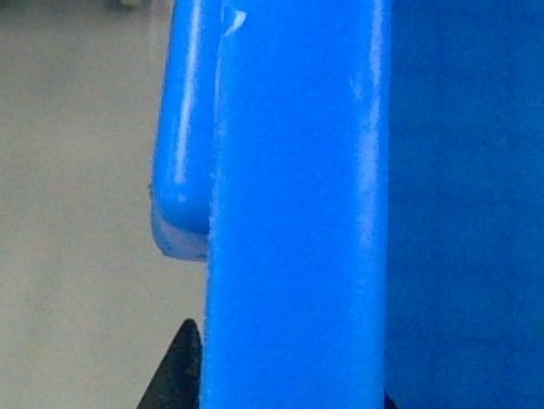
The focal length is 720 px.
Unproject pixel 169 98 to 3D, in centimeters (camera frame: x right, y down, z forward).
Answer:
(-1.2, -1.2, 8.1)

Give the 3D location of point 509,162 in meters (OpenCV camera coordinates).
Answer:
(0.072, -0.013, 0.232)

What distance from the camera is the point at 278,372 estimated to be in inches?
2.51

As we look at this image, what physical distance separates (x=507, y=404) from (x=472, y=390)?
1.1cm

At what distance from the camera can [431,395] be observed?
0.220m

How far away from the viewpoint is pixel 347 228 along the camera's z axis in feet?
0.216

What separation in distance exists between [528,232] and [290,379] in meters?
0.182

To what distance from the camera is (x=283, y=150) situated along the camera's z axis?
67 mm

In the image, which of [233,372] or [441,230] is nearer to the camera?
[233,372]

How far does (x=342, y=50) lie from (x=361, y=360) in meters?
0.028

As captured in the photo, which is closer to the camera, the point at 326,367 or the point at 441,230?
the point at 326,367

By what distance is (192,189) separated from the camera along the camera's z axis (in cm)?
7.5

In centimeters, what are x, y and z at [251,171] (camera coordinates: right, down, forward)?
(-0.2, -0.3, 6.6)

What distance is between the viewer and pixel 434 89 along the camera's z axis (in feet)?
0.779

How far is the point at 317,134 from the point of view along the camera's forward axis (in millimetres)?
67

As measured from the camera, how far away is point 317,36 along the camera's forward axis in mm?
68

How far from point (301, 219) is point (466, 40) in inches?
7.48

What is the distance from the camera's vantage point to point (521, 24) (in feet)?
0.780
